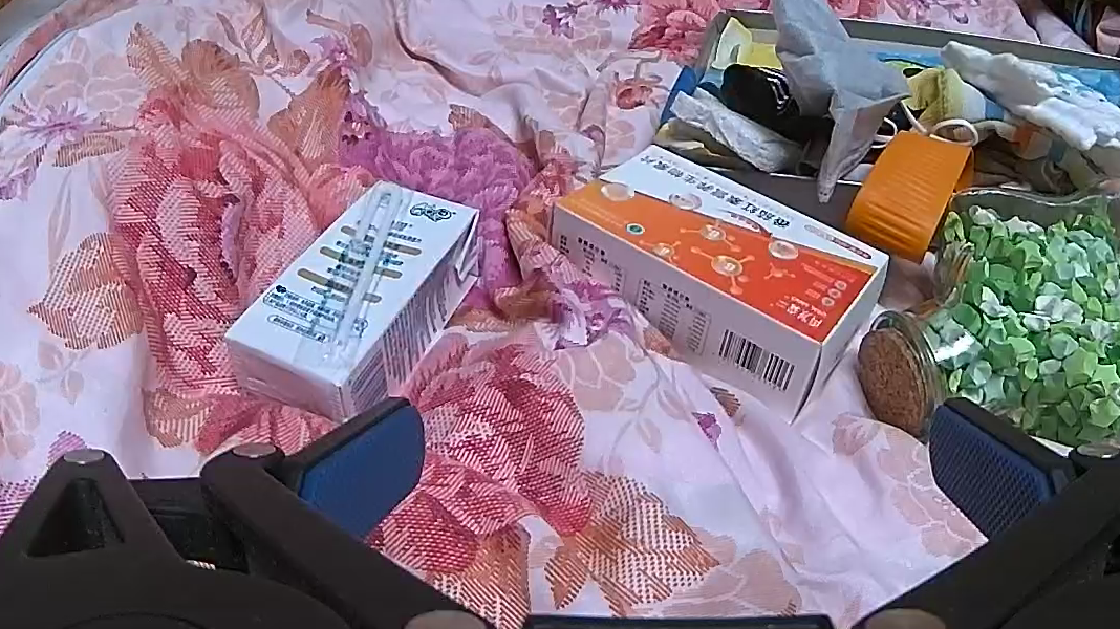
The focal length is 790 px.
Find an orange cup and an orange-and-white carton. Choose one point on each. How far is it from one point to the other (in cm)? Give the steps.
Orange cup: at (910, 192), depth ≈ 35.4 cm
Orange-and-white carton: at (722, 276), depth ≈ 30.4 cm
Gap in the image plane ≈ 9.8 cm
Depth gap = 35.4 - 30.4 = 5.0 cm
Distance = √(gap in the image plane² + depth gap²) = √(9.8² + 5.0²) = 11.0 cm
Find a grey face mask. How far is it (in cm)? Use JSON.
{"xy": [826, 66], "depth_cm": 34.7}
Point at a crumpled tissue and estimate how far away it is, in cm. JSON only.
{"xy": [732, 129], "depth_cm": 38.1}
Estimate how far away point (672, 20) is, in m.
0.627
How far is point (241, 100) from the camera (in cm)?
33.4
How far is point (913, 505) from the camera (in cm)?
26.4
